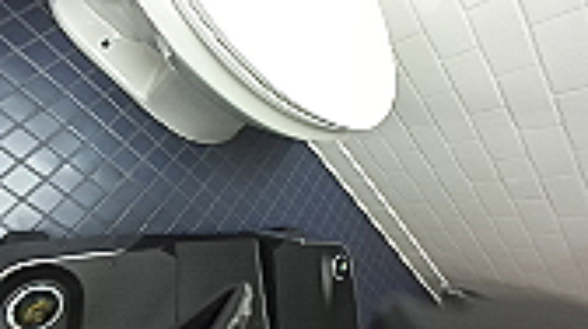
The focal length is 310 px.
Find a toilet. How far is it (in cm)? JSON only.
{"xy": [278, 64], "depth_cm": 44.3}
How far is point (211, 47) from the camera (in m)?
0.40
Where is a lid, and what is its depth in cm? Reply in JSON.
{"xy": [309, 43], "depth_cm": 49.5}
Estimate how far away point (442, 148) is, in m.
0.88
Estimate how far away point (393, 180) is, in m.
1.07
